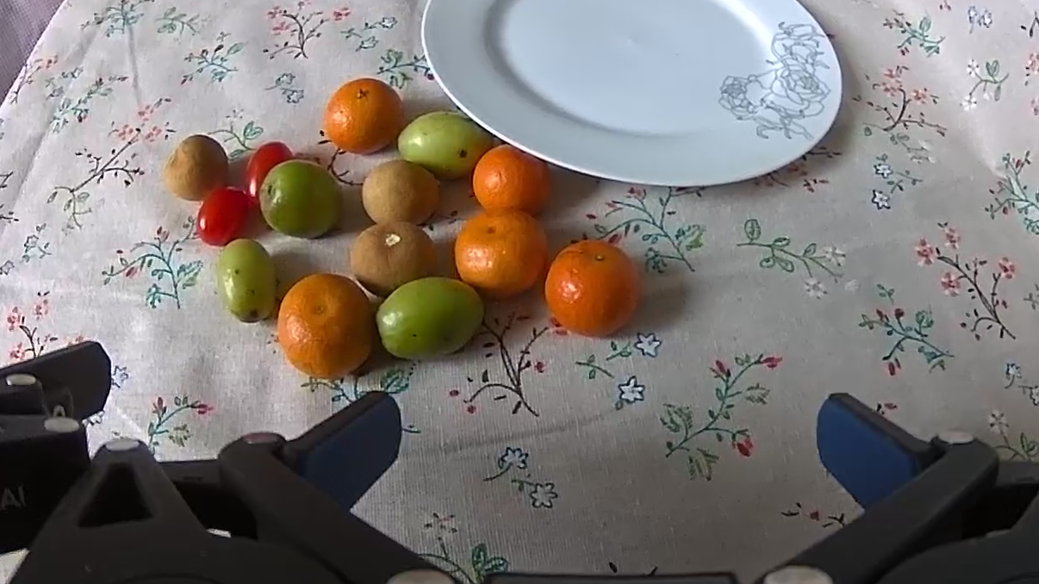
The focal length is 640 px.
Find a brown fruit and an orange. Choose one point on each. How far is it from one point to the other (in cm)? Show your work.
Brown fruit: at (197, 168), depth ≈ 22.3 cm
Orange: at (595, 280), depth ≈ 20.9 cm
Difference across the image ≈ 17.0 cm
Depth difference = 22.3 − 20.9 = 1.4 cm
Distance = √(difference across the image² + depth difference²) = √(17.0² + 1.4²) = 17.1 cm
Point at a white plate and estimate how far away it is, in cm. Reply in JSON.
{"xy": [624, 55], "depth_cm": 30.1}
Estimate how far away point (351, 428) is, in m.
0.105
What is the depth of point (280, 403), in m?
0.196
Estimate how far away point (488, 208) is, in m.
0.238
